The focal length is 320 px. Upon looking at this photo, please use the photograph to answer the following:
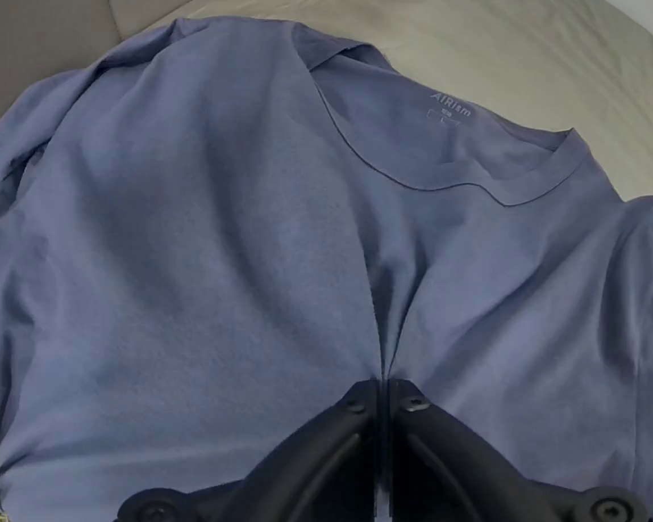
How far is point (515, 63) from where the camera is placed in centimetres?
21.1

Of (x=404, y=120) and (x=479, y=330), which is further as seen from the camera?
(x=404, y=120)

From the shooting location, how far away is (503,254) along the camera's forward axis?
0.143 metres

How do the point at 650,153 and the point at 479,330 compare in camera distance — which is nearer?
the point at 479,330

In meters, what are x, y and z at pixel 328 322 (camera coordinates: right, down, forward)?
(0.000, 0.025, 0.130)

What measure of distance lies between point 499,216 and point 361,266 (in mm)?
81

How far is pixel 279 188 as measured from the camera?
146 mm

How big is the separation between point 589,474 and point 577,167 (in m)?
0.190

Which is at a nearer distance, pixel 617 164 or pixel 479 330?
pixel 479 330

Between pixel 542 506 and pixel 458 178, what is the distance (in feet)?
0.503

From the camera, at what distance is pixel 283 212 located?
5.61 inches

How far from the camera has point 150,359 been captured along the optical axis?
126 mm

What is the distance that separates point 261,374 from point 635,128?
0.371 meters

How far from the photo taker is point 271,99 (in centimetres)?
16.2

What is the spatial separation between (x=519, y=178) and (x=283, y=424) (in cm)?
17.9

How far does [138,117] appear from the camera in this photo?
6.44 inches

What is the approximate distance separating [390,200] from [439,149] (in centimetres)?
4.9

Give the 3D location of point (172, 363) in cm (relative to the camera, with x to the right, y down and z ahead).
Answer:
(-6.7, 4.4, 12.7)

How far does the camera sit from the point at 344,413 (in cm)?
8.4

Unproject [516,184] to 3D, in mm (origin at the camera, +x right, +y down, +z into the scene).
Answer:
(108, -44, 159)

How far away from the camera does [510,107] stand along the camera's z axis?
18.6 cm
